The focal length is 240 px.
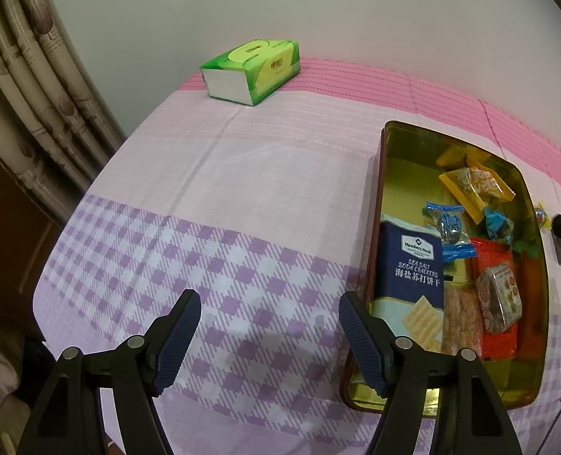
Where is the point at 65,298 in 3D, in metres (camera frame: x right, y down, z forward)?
(-0.244, 0.081, 0.188)

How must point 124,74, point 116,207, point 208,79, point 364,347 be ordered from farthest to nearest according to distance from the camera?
1. point 124,74
2. point 208,79
3. point 116,207
4. point 364,347

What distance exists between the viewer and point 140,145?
0.978ft

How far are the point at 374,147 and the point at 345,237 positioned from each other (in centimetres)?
12.2

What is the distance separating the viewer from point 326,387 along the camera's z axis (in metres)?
0.140

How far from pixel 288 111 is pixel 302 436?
1.125ft

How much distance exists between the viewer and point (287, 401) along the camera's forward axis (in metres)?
0.137

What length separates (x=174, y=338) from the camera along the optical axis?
0.251ft

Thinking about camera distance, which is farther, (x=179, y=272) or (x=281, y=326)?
(x=179, y=272)

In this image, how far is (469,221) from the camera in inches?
7.51

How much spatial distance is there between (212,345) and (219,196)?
13.8 centimetres

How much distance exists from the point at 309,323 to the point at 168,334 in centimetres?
11.3

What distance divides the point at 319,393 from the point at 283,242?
0.121 meters

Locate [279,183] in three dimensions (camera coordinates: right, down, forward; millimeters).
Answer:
(-1, -42, 231)

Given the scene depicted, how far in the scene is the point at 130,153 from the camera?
0.293 meters

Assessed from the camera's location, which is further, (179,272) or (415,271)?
(179,272)

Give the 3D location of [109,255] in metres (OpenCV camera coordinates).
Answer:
(-0.180, 0.030, 0.210)

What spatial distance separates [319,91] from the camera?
319mm

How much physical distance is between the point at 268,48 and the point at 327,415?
0.430 metres

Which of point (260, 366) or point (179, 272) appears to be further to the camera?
point (179, 272)

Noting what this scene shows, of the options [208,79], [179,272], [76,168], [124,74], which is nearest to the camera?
[179,272]

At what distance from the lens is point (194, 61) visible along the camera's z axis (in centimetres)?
45.5

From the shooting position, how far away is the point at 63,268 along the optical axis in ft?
0.681
